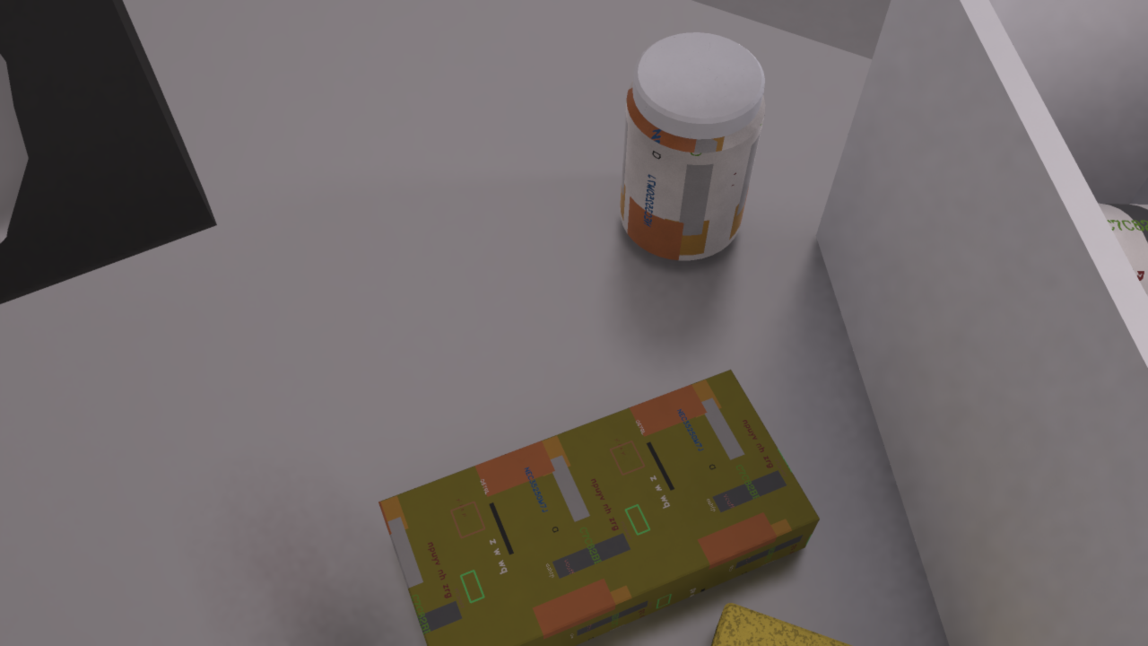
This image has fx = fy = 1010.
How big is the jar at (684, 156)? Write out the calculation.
True size ≈ 13.0 cm
Endpoints: (663, 256), (711, 34)
Size in pixels = sqrt((711 - 663)^2 + (256 - 34)^2) = 227 px
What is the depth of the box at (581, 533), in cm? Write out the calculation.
True size ≈ 18.9 cm
Endpoints: (411, 598), (783, 458)
Size in pixels = sqrt((783 - 411)^2 + (598 - 458)^2) = 397 px
Depth = focal length * true size / size in pixels = 1010 * 18.9 / 397 = 48.1 cm
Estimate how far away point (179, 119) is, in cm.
67.5
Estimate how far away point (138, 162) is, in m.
0.16
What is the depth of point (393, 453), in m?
0.54
